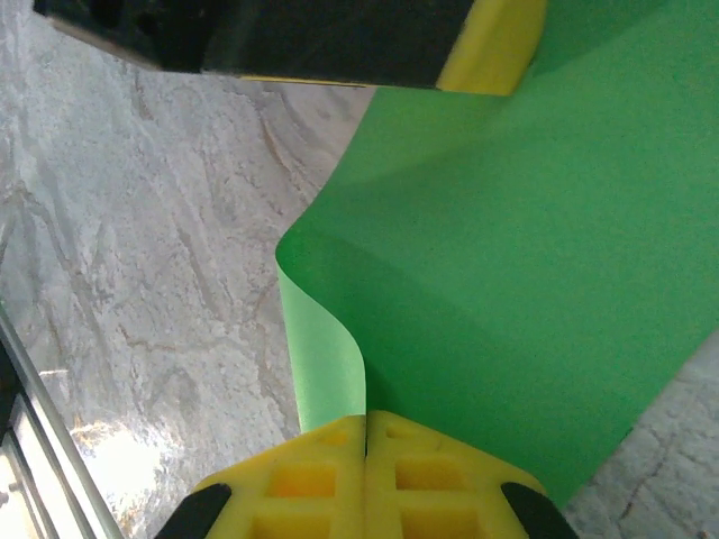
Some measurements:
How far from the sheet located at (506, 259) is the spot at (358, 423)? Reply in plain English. My estimate is 5 centimeters.
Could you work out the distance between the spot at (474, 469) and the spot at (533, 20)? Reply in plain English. Close to 8 centimeters.
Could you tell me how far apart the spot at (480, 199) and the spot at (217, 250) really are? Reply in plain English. About 10 centimeters, straight-line.
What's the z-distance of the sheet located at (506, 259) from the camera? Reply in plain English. Depth: 10 centimeters.
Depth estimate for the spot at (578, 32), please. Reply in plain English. I'd say 9 centimeters.
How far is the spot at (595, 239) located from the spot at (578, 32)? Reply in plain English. They're about 4 centimeters apart.
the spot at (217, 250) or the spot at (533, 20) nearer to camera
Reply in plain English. The nearer one is the spot at (533, 20).
